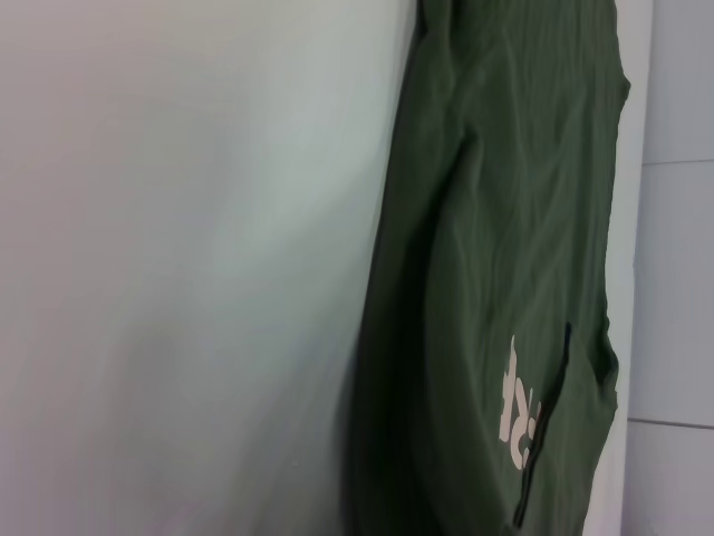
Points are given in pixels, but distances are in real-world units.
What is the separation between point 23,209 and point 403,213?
5.62 inches

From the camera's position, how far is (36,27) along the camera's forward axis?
0.115 meters

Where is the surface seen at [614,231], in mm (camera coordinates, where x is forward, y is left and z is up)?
(741, -287, 44)

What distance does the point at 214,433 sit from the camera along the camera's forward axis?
6.19 inches

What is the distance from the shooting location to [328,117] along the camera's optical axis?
20.2 centimetres

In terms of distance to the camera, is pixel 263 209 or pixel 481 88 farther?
pixel 481 88

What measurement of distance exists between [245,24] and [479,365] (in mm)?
201

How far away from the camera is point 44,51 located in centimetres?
11.7

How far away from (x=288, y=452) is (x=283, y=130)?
0.087 metres

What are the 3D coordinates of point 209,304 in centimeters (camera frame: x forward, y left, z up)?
(15.5, 3.2, -0.7)

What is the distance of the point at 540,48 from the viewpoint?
425 mm

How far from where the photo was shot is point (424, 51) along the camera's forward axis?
251 mm

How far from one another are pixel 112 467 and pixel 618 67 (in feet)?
2.338

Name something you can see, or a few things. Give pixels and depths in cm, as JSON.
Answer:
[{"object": "shirt", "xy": [490, 223], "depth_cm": 31.9}]

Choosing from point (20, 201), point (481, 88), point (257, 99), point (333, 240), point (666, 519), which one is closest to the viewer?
point (20, 201)

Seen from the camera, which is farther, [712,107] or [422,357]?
[712,107]

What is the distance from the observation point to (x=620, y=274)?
0.798 metres

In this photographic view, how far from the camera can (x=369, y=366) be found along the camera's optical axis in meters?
0.220
